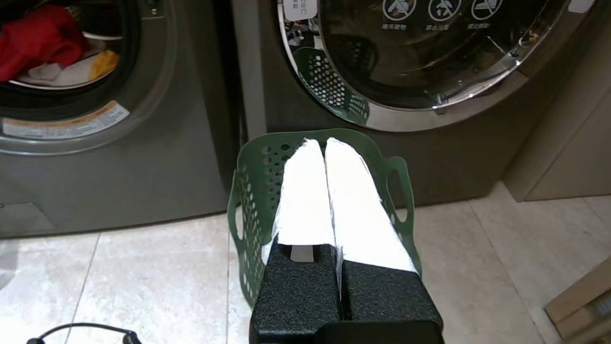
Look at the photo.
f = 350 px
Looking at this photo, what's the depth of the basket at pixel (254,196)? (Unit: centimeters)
~77.3 centimeters

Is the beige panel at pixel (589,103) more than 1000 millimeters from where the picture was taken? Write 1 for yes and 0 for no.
0

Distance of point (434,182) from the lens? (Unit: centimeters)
~91.0 centimeters

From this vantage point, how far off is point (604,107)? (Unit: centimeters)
~77.1 centimeters

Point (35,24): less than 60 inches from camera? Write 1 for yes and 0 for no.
1

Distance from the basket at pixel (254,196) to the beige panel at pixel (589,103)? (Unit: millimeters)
~744 millimeters

